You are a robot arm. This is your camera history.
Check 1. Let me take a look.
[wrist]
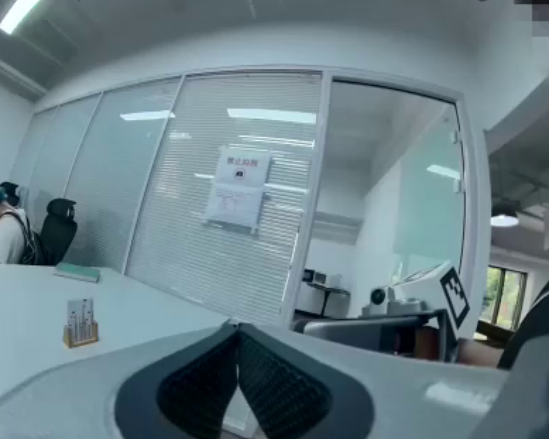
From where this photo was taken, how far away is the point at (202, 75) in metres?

1.5 m

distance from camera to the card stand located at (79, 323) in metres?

0.4 m

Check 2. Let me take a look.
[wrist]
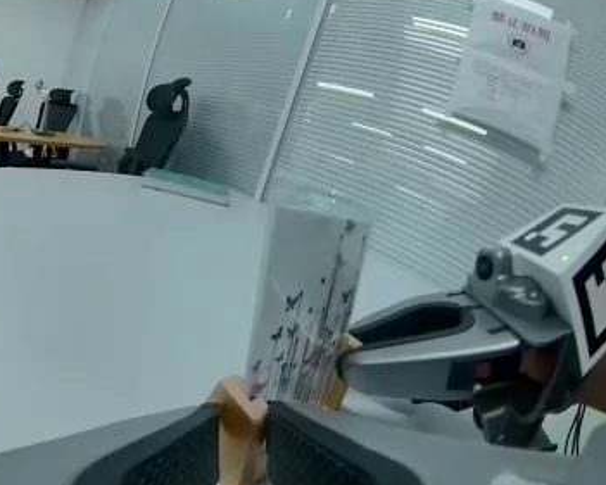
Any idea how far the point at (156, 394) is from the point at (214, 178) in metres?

1.2 m

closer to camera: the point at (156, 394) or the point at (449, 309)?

The point at (156, 394)

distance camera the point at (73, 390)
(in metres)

0.1 m

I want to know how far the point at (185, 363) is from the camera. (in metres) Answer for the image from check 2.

0.2 m

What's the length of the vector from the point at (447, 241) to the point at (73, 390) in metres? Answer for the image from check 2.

0.9 m

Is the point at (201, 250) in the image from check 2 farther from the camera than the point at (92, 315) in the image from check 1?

No

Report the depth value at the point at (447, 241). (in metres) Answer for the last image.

0.8 m

